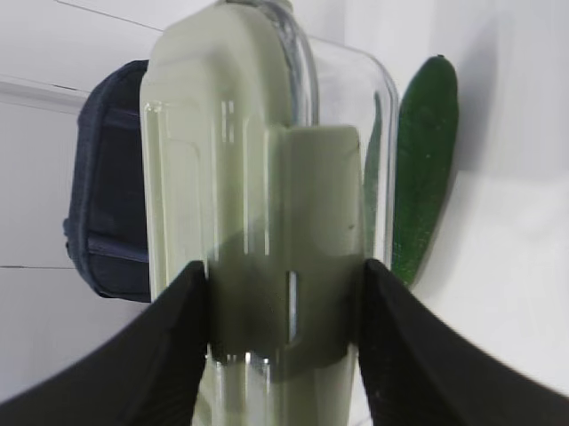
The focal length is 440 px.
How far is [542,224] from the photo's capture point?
0.735 ft

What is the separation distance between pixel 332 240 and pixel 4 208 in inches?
42.97

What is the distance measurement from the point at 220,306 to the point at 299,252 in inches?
1.02

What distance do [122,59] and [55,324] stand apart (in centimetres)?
60.8

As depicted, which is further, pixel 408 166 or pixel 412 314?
pixel 408 166

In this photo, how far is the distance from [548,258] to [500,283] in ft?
0.10

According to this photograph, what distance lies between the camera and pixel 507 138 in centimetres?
24.5

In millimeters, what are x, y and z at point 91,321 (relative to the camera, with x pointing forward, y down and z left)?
(1028, 292, 457)

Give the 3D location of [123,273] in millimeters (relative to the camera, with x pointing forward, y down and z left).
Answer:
(394, 69, 147)

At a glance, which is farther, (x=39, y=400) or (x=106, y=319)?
(x=106, y=319)

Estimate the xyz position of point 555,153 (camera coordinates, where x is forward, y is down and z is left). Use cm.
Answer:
(22.1, -2.2, -13.5)

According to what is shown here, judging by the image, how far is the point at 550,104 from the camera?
0.23 m

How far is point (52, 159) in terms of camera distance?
102.7 cm

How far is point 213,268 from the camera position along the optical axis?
0.334 ft

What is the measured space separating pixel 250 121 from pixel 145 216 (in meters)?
0.33

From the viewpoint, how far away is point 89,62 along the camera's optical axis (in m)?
0.90

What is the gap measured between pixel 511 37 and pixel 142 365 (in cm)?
26.1

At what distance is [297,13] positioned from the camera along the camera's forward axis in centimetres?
48.4

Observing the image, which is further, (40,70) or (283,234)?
(40,70)

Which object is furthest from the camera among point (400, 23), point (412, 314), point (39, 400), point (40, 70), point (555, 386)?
point (40, 70)

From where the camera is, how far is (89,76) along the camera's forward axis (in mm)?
949

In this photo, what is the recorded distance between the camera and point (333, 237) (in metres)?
0.09

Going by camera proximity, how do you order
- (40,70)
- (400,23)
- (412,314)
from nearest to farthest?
(412,314)
(400,23)
(40,70)
